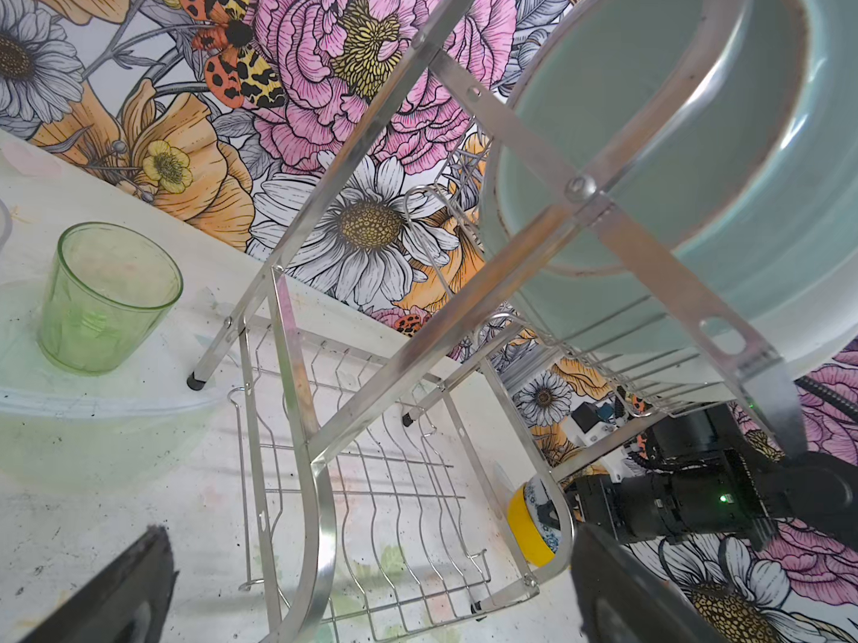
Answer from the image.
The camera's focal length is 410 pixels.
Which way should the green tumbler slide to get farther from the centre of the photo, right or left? Left.
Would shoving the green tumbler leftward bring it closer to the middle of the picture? No.
